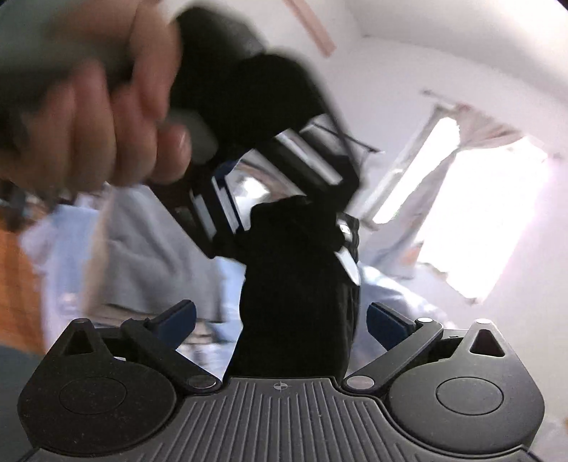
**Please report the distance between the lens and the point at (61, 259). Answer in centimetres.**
I'd estimate 38.7 centimetres.

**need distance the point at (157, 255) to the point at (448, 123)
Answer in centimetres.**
About 194.4 centimetres, straight-line.

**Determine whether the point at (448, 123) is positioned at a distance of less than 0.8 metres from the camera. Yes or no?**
No.

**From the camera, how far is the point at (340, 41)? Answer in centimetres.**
That's 205.9 centimetres.

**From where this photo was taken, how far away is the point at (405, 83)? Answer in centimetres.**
I'd say 178.0 centimetres.

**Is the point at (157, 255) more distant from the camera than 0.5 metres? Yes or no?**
No.

